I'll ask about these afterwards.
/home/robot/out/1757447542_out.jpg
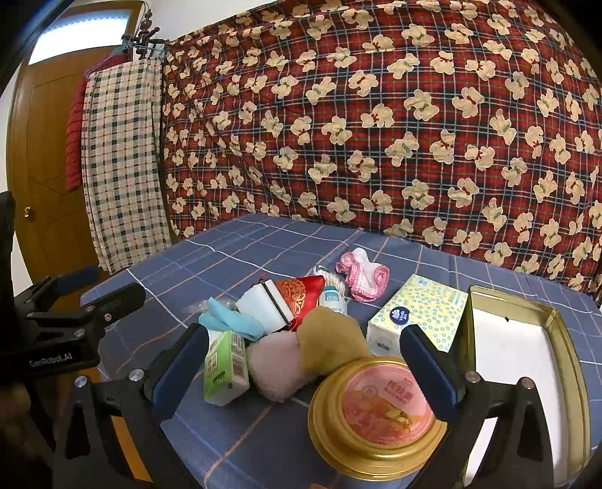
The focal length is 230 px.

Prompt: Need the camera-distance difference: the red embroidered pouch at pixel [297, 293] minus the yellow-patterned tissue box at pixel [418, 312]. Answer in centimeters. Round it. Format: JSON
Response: {"result_cm": 4}

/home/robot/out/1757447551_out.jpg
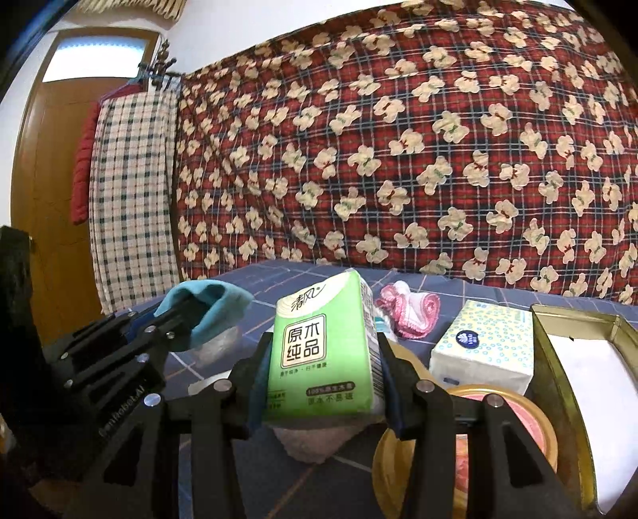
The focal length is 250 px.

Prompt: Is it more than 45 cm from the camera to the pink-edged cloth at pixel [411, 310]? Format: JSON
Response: {"result": false}

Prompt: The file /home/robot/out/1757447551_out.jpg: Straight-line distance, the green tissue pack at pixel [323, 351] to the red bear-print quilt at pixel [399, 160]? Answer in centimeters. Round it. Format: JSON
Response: {"result_cm": 48}

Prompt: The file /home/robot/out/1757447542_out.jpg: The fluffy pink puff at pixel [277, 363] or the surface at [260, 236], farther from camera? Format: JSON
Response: {"result": "surface at [260, 236]"}

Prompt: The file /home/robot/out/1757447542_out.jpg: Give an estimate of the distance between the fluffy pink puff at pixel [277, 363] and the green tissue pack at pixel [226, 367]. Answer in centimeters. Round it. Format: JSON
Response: {"result_cm": 5}

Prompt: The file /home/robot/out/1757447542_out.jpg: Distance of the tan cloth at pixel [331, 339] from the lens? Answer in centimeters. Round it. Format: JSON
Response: {"result_cm": 21}

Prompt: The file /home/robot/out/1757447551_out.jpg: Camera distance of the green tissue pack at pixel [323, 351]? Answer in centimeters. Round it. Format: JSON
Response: {"result_cm": 9}

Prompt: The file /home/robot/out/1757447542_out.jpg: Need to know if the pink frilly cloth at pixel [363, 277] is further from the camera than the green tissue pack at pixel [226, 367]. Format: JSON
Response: {"result": true}

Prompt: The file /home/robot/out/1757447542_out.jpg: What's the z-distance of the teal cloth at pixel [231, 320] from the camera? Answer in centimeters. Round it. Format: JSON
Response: {"result_cm": 23}

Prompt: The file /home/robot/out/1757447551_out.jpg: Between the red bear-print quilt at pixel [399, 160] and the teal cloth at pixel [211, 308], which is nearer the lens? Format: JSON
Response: {"result": "teal cloth"}

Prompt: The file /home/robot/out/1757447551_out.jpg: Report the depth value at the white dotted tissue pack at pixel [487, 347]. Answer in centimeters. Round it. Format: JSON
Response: {"result_cm": 16}

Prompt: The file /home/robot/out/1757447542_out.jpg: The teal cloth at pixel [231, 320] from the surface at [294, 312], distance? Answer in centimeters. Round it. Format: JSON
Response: {"result_cm": 7}

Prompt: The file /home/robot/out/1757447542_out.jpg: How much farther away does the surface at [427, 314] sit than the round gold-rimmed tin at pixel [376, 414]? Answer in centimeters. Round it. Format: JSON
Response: {"result_cm": 9}

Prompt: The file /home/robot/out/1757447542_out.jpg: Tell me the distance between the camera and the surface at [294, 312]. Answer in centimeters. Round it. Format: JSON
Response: {"result_cm": 26}

